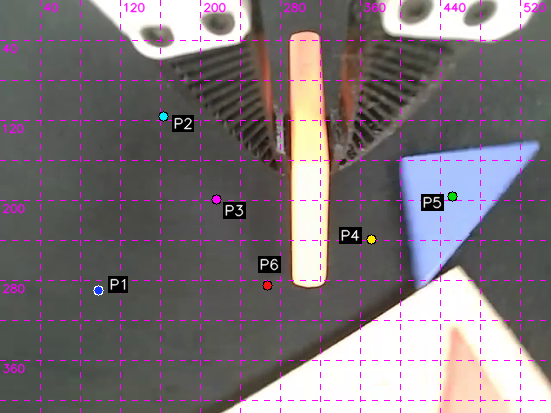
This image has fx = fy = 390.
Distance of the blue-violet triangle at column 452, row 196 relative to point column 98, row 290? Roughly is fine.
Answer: 0.14 m.
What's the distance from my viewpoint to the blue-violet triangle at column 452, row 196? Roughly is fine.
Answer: 0.14 m.
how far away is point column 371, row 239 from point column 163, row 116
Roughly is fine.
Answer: 0.11 m.
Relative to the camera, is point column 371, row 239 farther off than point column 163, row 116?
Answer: No.
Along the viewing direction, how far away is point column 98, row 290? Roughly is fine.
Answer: 0.16 m.
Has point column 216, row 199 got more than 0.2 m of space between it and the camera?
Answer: No.
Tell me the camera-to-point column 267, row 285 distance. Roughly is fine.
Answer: 0.15 m.
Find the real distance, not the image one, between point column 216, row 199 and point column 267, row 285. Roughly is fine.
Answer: 0.04 m.
